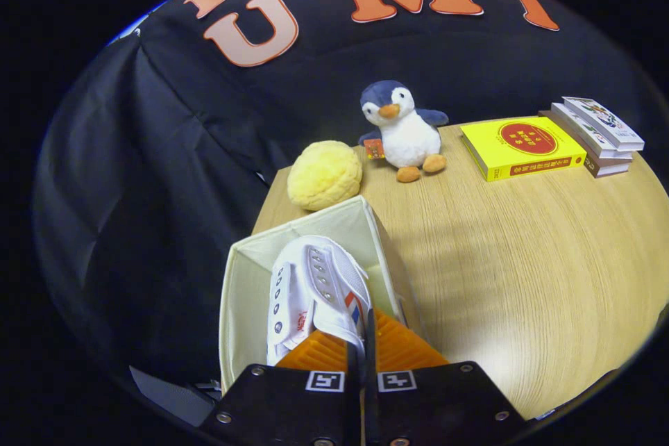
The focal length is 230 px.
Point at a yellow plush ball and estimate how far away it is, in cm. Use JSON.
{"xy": [327, 169], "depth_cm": 42.3}
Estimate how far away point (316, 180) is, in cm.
42.6
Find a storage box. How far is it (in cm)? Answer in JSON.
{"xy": [345, 222], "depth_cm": 25.6}
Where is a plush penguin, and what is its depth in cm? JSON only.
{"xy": [407, 125], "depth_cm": 39.9}
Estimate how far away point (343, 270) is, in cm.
16.2
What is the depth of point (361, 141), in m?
0.468
